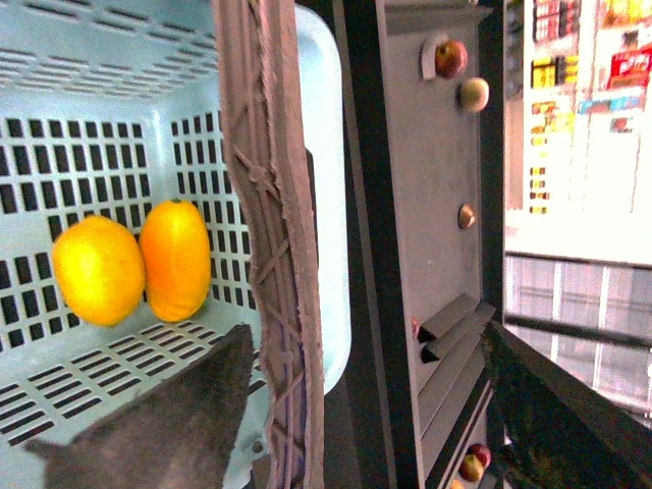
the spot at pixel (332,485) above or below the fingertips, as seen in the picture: Below.
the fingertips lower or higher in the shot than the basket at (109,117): Lower.
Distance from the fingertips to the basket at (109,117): 13.4 inches.
